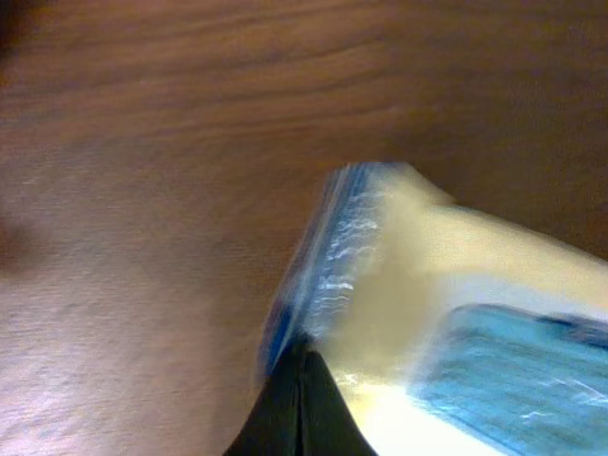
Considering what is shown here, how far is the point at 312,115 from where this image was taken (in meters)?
0.100

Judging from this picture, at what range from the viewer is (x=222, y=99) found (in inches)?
3.87

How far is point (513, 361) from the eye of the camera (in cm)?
11.2

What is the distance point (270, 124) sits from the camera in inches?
3.95

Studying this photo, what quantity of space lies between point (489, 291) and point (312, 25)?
8.1cm

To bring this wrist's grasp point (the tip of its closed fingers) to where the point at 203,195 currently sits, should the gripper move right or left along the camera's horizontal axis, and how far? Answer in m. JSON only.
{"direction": "left", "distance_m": 0.024}

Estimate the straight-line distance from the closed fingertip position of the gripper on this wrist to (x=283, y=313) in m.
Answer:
0.021

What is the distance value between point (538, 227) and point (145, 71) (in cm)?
10.8

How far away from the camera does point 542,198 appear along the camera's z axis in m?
0.108

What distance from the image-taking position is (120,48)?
0.309 ft

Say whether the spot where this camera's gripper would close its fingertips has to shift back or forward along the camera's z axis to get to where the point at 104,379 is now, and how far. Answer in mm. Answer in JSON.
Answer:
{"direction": "forward", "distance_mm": 21}

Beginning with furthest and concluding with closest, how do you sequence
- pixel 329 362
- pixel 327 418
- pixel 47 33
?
pixel 329 362 → pixel 47 33 → pixel 327 418

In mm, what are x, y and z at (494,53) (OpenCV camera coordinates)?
(46, -42, 98)

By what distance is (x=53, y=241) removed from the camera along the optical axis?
0.345 ft

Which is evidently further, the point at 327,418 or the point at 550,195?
the point at 550,195

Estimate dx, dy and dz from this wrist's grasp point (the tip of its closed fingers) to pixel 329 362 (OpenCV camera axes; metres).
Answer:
(0.008, 0.003, 0.017)

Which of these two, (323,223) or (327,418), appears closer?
(327,418)

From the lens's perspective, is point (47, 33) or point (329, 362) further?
point (329, 362)

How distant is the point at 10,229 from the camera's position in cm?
10.4

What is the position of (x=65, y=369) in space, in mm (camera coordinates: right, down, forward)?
(-67, 40, 115)

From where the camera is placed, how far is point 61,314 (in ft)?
0.362

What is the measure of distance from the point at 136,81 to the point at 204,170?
2.6cm

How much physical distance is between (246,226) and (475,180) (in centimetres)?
6.0

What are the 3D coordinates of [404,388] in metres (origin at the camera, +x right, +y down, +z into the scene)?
(0.028, 0.044, 0.114)

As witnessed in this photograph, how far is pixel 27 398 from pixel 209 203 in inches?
3.11

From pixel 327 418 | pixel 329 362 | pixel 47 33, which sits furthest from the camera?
pixel 329 362

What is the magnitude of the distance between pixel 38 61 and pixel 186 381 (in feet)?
0.296
